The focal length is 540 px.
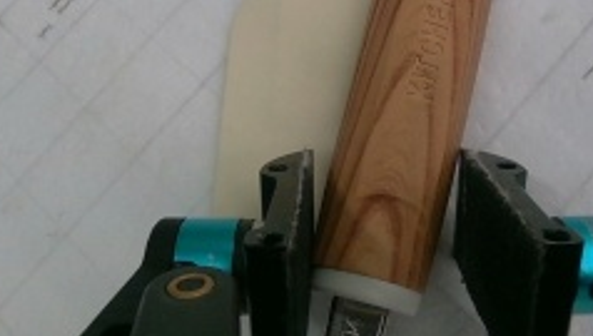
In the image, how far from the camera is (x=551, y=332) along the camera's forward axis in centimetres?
6.6

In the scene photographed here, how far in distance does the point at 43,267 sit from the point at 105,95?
0.043 meters

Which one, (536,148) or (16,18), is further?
(16,18)

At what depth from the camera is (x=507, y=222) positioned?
71 mm

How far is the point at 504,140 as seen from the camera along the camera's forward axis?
0.109 m

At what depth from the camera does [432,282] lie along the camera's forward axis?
0.106 metres

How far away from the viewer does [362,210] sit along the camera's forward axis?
0.085 meters

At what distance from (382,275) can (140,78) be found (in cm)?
8.0

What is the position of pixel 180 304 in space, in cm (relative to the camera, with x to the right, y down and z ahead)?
(-1.3, 1.6, 6.3)

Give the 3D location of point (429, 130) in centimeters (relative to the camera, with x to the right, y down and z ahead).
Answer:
(2.1, -0.6, 8.6)

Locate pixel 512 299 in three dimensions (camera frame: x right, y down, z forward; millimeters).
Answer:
(29, 18, 71)

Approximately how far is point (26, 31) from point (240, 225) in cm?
10.0

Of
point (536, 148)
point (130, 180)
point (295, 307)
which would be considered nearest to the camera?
point (295, 307)

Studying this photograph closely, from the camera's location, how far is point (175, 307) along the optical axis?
2.47 inches

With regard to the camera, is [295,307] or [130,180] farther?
[130,180]

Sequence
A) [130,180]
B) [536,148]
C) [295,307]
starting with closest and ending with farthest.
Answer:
[295,307] < [536,148] < [130,180]

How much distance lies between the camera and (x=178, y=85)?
130 mm

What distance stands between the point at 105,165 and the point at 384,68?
2.90 inches

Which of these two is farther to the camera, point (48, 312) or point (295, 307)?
point (48, 312)

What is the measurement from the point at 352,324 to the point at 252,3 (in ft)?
0.261

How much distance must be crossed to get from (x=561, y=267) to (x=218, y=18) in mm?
98

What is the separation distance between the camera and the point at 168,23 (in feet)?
0.442

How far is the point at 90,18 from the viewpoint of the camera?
0.141 metres
